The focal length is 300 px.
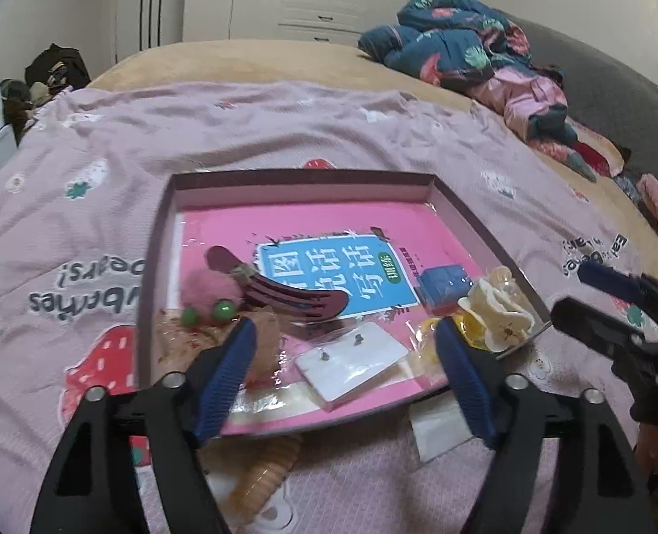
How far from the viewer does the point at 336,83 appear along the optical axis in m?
0.678

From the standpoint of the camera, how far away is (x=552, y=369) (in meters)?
0.208

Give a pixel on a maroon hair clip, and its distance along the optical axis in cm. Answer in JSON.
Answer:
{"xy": [287, 291], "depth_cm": 20.8}

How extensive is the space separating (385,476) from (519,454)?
0.134 metres

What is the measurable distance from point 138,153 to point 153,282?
0.221 metres

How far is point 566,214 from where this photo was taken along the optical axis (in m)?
0.383

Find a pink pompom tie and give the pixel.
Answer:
(203,291)

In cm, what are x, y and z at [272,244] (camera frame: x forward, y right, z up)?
(25.6, -5.0, 2.0)

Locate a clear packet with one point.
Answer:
[440, 427]

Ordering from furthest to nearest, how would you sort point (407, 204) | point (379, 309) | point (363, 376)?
point (407, 204), point (379, 309), point (363, 376)

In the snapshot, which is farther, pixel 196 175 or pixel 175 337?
pixel 196 175

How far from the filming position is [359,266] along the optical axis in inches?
9.97

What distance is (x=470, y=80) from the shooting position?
865 mm

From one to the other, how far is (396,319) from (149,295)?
0.591 ft

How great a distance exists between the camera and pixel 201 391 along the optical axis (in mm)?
74

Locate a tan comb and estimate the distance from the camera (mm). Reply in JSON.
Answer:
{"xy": [263, 471], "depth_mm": 130}

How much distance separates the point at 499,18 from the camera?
79.4 centimetres

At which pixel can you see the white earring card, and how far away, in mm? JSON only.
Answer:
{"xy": [349, 368], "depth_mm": 183}

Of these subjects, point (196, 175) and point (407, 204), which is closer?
point (196, 175)

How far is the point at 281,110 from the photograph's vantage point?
1.427 ft

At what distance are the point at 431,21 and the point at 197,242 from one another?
1.348 metres

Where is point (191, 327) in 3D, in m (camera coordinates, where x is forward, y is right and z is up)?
(0.164, -0.084, -0.038)

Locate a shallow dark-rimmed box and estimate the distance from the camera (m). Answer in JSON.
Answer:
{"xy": [297, 178], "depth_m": 0.290}
